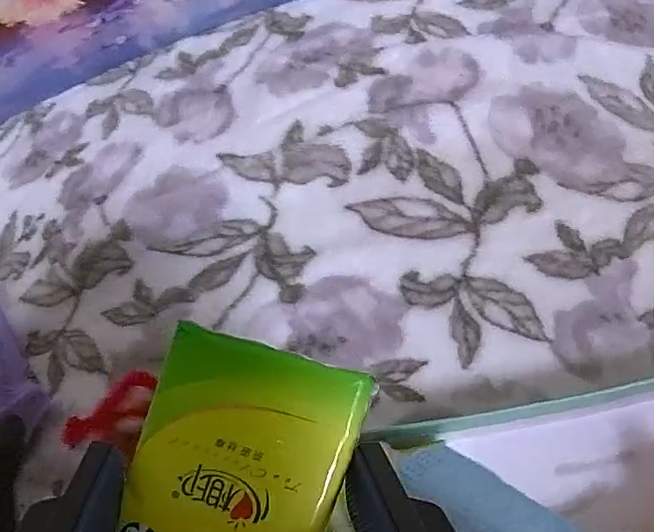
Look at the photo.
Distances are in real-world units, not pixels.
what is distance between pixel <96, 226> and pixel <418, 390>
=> 8.4 inches
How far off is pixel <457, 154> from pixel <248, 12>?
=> 7.9 inches
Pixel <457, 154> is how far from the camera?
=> 10.6 inches
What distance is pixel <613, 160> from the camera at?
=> 9.7 inches
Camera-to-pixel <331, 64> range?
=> 12.5 inches
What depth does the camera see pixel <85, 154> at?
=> 13.5 inches
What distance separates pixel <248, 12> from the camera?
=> 14.3 inches
